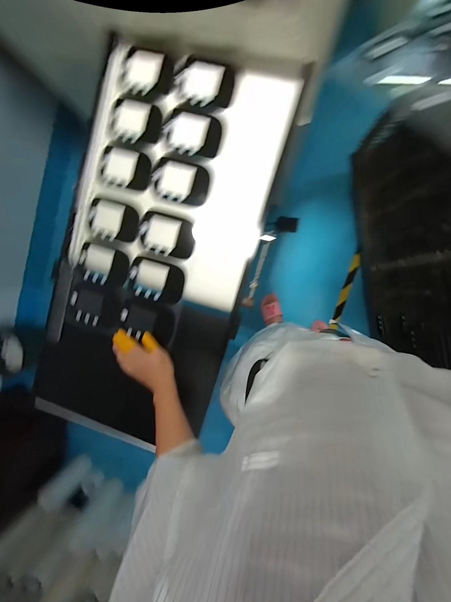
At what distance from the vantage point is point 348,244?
119.7cm

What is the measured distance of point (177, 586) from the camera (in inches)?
5.90

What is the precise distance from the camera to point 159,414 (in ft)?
1.558

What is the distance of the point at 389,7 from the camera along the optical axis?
127.6 cm

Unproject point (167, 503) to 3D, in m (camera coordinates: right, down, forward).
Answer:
(-0.052, 0.179, 0.208)

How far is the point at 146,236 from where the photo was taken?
20.75 inches

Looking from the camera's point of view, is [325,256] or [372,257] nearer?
[372,257]

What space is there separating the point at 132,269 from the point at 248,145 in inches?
14.37

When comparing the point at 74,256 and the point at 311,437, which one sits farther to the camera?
the point at 74,256

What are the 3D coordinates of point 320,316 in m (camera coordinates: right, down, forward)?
(0.511, 0.085, 1.266)

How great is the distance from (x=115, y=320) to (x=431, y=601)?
57.8 cm

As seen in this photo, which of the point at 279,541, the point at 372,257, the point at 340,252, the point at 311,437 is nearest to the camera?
the point at 279,541

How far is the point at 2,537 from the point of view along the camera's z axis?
144.2 centimetres

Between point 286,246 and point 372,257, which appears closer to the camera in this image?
point 372,257

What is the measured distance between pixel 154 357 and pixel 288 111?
0.574 m

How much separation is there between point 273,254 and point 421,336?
691 millimetres

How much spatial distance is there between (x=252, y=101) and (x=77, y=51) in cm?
49.2

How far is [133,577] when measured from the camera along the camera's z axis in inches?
6.42

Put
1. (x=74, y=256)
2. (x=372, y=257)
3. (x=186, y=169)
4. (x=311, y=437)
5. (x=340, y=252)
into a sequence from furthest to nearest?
1. (x=340, y=252)
2. (x=372, y=257)
3. (x=74, y=256)
4. (x=186, y=169)
5. (x=311, y=437)

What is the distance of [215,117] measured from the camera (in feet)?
1.632

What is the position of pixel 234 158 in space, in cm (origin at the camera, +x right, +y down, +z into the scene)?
(1.9, -30.0, 49.8)

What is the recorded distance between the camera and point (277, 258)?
122.3cm

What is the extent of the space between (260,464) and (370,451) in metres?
0.082
